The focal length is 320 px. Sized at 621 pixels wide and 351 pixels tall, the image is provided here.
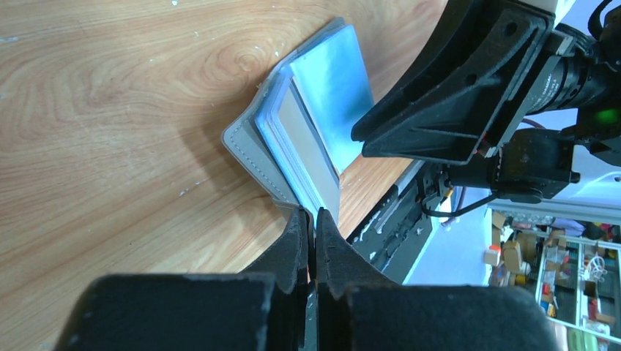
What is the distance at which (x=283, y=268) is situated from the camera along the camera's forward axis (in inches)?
3.14

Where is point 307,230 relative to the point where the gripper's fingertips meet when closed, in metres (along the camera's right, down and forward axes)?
(-0.002, 0.001, -0.035)

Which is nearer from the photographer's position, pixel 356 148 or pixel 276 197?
pixel 276 197

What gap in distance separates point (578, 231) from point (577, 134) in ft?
16.095

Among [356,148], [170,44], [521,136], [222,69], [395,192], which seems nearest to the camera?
[170,44]

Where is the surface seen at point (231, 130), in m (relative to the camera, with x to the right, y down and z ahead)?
(-0.040, -0.023, 0.149)

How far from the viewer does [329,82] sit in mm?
230

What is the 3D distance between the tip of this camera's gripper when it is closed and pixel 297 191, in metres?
0.024

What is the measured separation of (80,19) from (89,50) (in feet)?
0.038

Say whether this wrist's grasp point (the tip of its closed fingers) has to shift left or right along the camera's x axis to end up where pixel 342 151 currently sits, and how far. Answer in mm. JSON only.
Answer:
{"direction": "right", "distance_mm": 22}

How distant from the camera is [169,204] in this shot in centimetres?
15.6

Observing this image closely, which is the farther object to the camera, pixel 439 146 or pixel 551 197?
pixel 551 197

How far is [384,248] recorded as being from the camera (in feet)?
1.150

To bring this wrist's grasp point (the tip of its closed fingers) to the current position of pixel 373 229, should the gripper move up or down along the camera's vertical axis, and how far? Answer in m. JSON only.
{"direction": "down", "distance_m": 0.035}

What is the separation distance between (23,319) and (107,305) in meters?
0.128

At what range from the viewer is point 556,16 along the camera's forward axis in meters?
0.177

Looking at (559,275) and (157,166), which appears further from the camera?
(559,275)

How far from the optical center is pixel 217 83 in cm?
17.1

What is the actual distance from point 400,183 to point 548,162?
174mm

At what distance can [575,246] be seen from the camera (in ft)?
13.020

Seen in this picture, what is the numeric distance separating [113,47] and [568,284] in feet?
16.244

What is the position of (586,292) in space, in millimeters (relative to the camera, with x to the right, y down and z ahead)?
(3165, 1339, 3660)

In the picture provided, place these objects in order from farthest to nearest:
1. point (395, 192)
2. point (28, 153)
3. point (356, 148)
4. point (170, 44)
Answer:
point (395, 192) > point (356, 148) > point (170, 44) > point (28, 153)

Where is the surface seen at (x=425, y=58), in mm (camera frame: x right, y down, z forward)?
(76, -84, 221)

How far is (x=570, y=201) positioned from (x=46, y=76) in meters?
0.791

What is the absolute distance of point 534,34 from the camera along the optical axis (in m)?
0.172

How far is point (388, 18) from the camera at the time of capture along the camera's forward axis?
31.2cm
